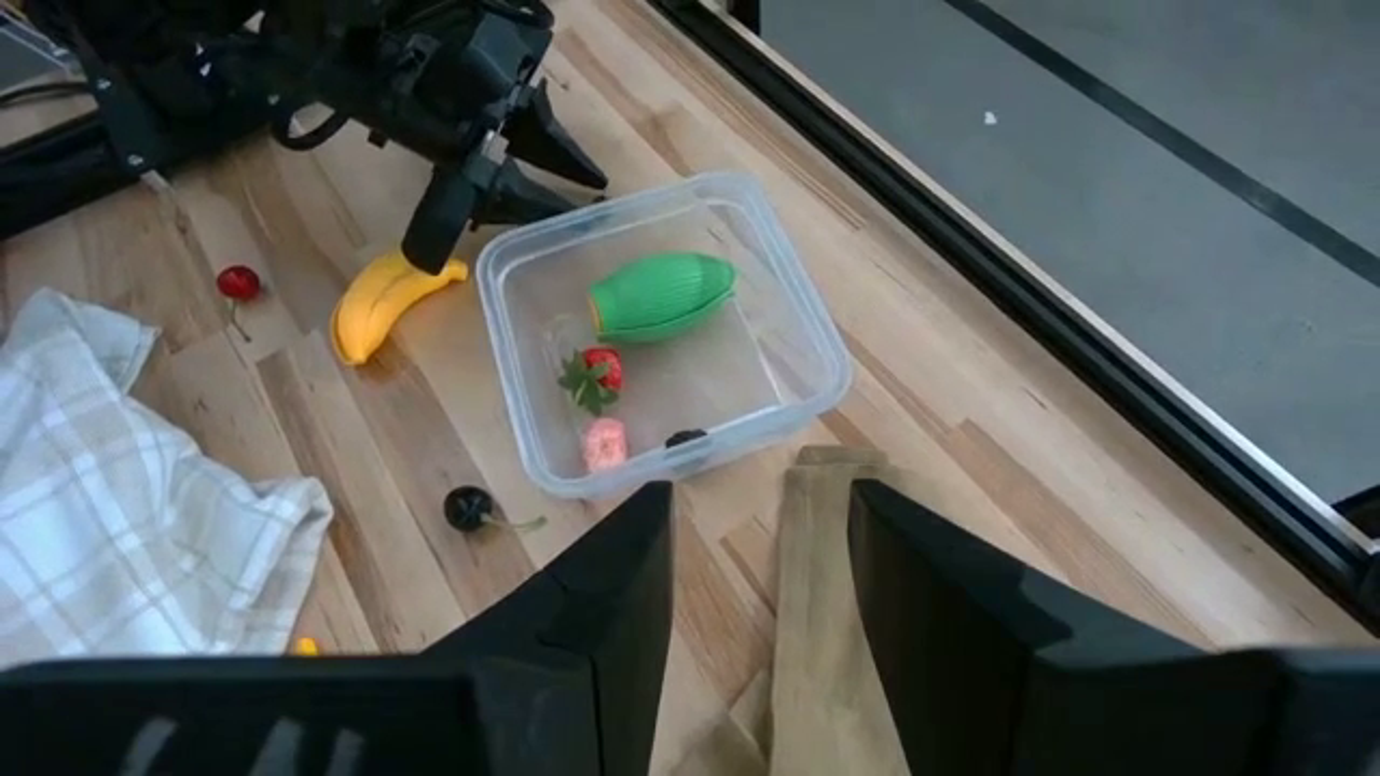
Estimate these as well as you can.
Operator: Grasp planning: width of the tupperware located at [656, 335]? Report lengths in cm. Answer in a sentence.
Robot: The real width of the tupperware located at [656, 335] is roughly 17.7 centimeters.
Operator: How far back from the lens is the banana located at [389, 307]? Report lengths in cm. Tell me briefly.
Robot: The depth of the banana located at [389, 307] is 44.3 centimeters.
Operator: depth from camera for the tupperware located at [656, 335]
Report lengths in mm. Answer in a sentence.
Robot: The z-distance from the camera to the tupperware located at [656, 335] is 413 millimeters.
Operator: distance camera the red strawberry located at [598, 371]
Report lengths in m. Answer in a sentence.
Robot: Seen from the camera, the red strawberry located at [598, 371] lies at a depth of 0.395 meters.
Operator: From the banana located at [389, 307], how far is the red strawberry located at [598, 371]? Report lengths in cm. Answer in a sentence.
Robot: From the banana located at [389, 307] to the red strawberry located at [598, 371] it is 15.4 centimeters.
